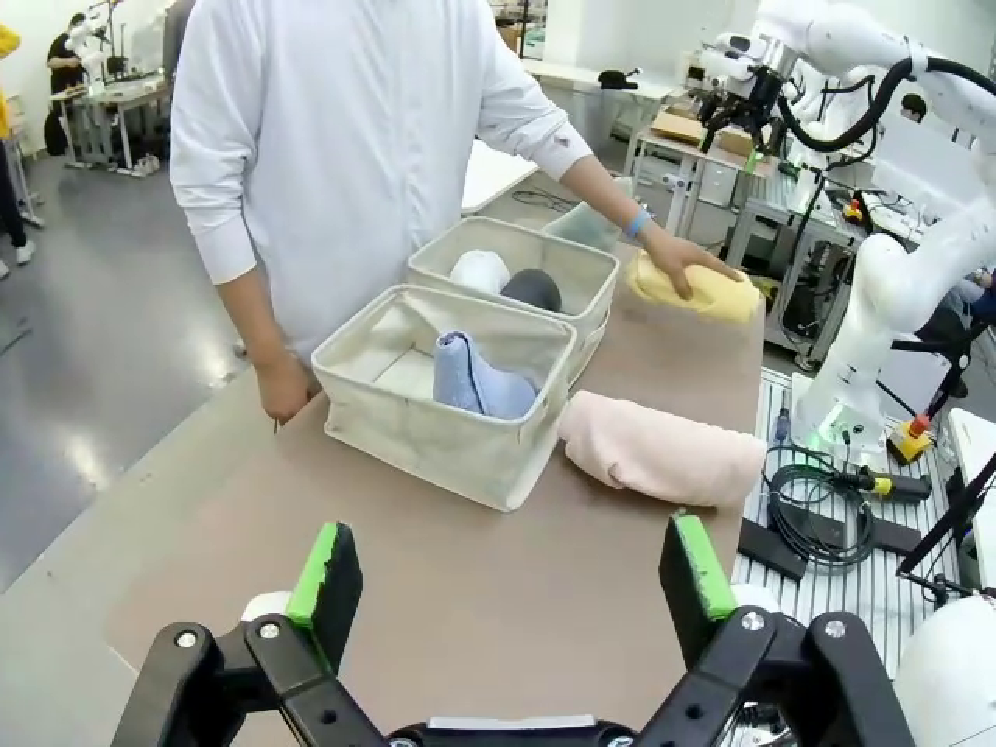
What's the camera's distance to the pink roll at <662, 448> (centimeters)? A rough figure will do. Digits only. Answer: 64
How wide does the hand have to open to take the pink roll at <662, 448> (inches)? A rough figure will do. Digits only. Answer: 4
